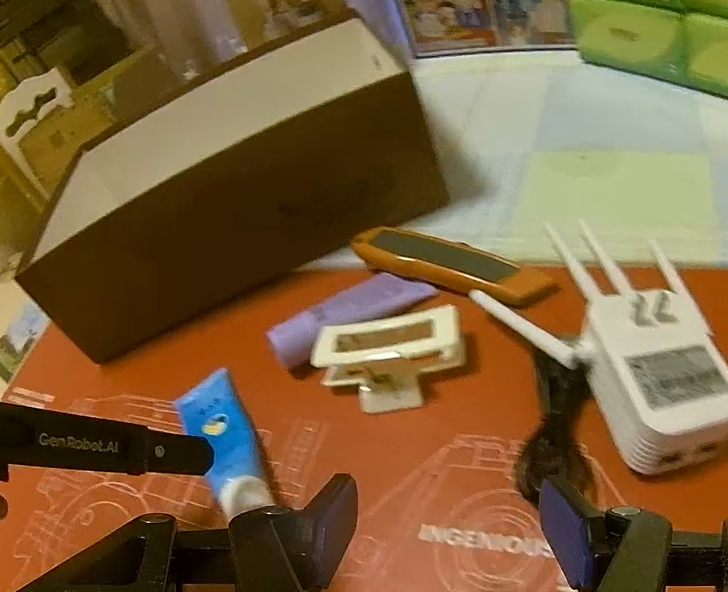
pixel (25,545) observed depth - 33 centimetres
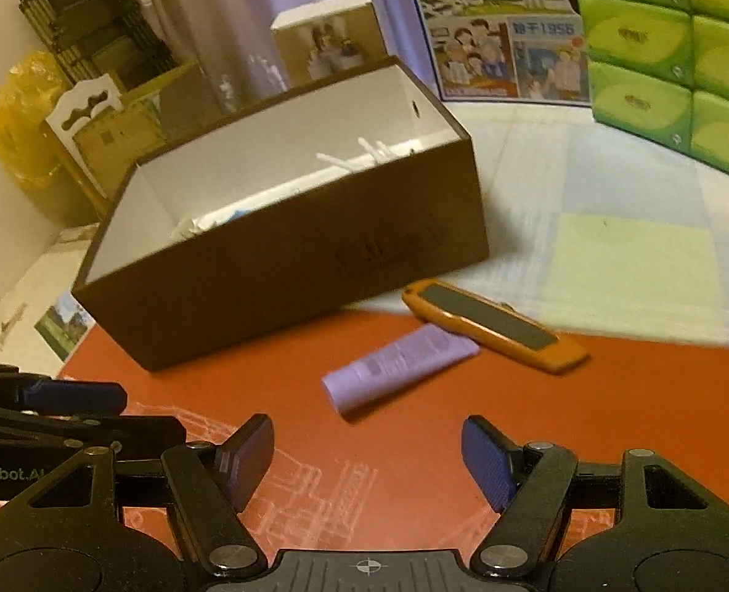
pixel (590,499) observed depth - 8 centimetres
